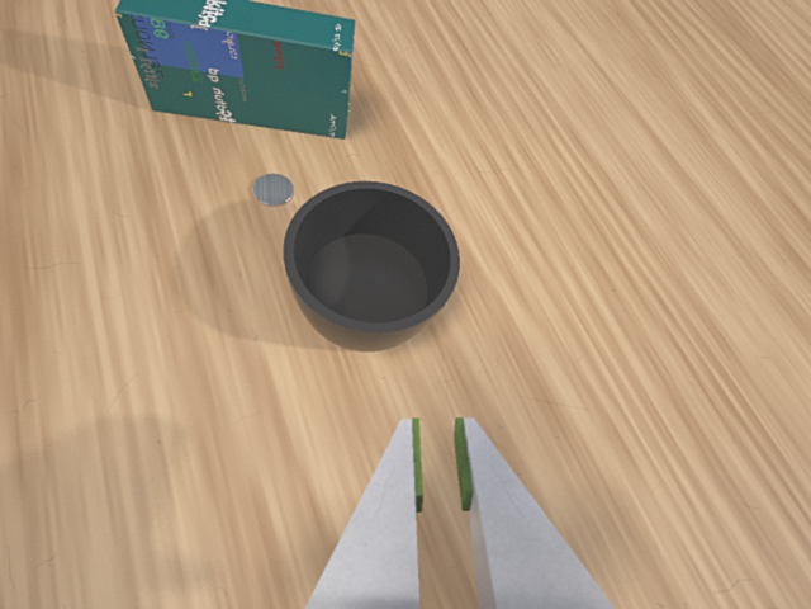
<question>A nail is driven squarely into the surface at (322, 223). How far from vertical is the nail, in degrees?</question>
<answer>~83 deg</answer>
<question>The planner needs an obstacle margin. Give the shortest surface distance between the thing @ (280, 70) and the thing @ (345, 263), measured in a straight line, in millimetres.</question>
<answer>~58 millimeters</answer>
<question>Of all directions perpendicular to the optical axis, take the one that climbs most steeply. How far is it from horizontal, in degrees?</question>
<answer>~28 deg</answer>
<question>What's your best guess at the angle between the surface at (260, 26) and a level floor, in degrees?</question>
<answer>~0 deg</answer>
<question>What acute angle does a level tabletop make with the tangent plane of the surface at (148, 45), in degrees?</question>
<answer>~90 deg</answer>
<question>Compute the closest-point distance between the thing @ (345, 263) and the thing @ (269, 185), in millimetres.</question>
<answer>~30 millimeters</answer>
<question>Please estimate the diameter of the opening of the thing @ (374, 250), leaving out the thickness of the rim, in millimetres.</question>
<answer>~65 millimeters</answer>
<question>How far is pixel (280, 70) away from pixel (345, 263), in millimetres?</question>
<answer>~98 millimeters</answer>
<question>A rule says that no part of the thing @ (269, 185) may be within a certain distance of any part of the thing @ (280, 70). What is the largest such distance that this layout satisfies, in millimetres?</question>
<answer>~32 millimeters</answer>
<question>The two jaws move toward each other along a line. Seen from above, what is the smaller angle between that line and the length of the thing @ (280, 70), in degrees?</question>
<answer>~3 deg</answer>
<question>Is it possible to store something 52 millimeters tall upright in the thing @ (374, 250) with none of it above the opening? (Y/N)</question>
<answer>N</answer>
